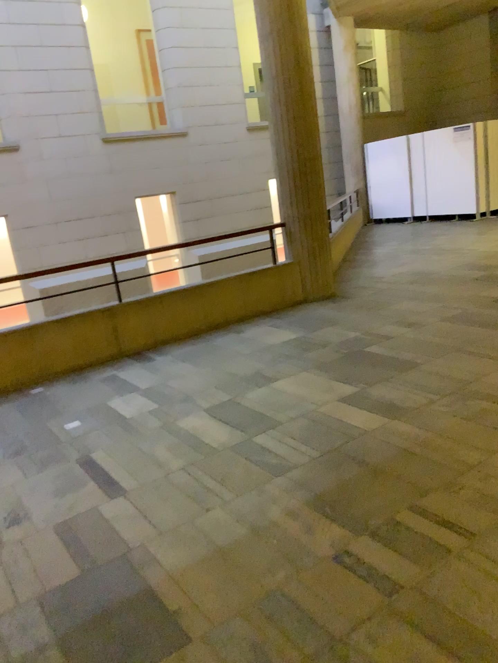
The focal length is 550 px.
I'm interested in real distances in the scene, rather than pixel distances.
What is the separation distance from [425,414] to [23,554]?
2.15 m

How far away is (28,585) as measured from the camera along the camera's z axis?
215 centimetres

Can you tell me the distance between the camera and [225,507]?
98.2 inches

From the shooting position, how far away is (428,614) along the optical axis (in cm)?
174

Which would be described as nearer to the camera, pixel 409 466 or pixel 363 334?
pixel 409 466

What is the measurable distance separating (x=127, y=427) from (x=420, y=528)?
201 centimetres

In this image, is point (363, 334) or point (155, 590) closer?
point (155, 590)

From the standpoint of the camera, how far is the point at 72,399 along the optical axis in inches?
166

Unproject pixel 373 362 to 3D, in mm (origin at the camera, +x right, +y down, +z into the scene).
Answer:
(923, 282, 4059)

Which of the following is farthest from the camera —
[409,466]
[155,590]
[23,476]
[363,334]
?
[363,334]

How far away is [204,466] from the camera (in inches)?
114

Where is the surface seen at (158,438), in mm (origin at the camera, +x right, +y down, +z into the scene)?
(-539, 683, 3324)

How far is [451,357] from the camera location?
3.94 meters

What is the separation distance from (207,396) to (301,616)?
7.19 ft

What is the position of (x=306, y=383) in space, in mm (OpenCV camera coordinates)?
(405, 412, 3848)

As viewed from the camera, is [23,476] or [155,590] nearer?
[155,590]

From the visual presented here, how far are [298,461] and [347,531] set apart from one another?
639mm

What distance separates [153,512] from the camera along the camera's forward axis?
2.52 metres

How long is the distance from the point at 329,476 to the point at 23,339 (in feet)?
10.5

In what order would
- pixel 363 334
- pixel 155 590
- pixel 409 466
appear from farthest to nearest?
pixel 363 334 → pixel 409 466 → pixel 155 590

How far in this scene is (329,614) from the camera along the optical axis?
1.79 metres

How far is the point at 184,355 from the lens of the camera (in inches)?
195

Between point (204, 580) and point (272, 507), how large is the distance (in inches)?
19.8
